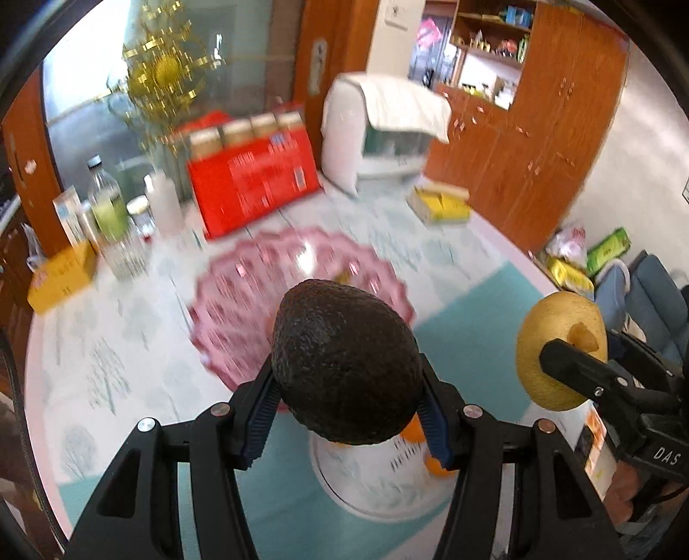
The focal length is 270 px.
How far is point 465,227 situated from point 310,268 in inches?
17.27

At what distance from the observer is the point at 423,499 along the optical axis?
232mm

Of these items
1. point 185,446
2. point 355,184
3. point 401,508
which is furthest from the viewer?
point 355,184

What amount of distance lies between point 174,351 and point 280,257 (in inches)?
8.38

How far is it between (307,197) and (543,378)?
22.89 inches

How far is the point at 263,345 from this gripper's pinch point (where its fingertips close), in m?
0.234

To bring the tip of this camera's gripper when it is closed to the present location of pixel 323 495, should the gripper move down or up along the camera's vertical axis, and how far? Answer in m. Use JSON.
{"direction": "down", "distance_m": 0.189}

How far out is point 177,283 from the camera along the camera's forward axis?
38.3 centimetres

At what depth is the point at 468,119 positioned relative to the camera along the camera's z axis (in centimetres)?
156.0

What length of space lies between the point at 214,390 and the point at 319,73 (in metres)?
0.698

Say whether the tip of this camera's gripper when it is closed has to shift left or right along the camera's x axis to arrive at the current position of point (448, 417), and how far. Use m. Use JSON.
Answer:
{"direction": "right", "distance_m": 0.034}

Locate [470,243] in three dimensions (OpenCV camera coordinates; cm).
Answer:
(30.2, -11.6, 57.1)

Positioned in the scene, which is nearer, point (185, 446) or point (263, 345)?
point (185, 446)

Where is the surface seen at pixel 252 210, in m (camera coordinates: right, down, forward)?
(-0.171, -0.154, 0.463)

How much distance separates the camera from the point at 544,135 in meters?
1.135

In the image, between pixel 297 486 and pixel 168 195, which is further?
pixel 168 195

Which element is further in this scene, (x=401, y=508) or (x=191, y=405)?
(x=191, y=405)

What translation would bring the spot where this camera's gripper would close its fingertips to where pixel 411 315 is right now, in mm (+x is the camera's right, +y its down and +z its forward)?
(85, -6, 189)

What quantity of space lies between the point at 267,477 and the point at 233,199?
434 mm

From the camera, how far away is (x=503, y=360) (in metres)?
0.374

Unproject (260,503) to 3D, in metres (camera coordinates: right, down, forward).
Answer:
(-0.090, 0.231, 0.211)

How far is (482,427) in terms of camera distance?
0.066m

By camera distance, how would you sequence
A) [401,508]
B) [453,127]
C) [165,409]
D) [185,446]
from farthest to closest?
[453,127] > [165,409] > [401,508] > [185,446]

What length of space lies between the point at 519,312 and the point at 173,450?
0.569m

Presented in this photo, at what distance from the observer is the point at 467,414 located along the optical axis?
73 millimetres

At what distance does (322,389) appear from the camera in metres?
0.077

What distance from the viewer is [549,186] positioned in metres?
1.279
